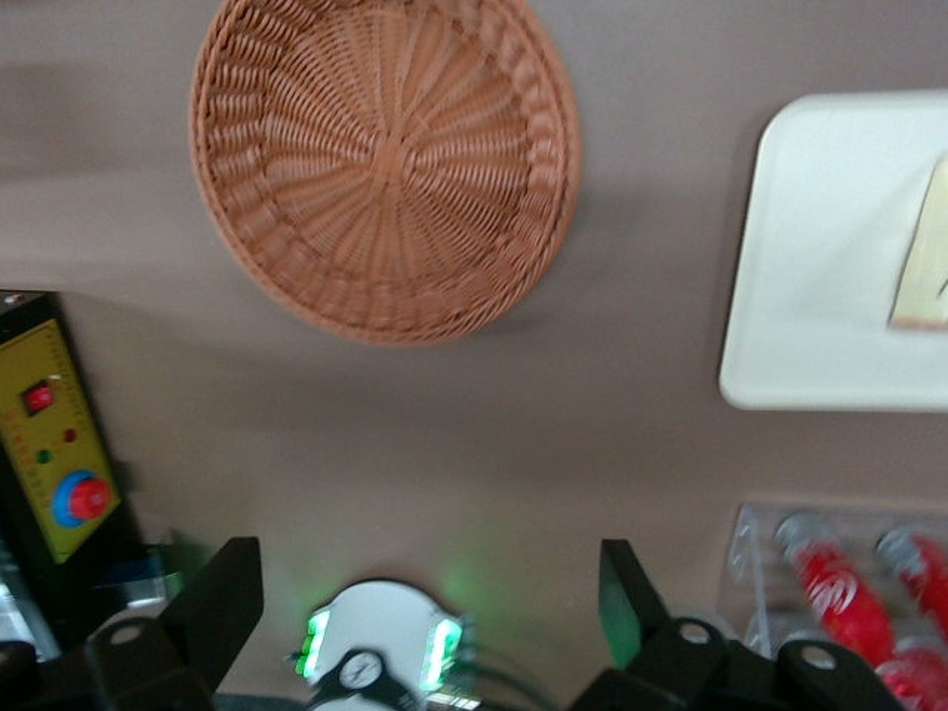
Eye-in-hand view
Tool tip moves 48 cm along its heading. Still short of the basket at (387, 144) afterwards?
No.
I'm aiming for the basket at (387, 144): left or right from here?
Left.
